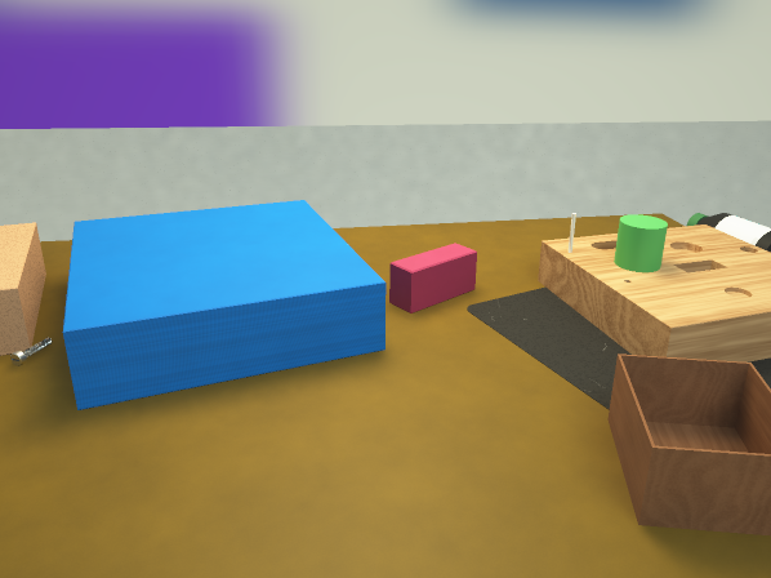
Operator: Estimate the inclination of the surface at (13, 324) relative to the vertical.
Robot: 0 degrees
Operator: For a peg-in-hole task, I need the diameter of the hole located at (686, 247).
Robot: 3.2 centimetres
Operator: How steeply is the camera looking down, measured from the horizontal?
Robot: 24 degrees
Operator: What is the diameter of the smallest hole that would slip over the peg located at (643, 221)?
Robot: 4.3 centimetres
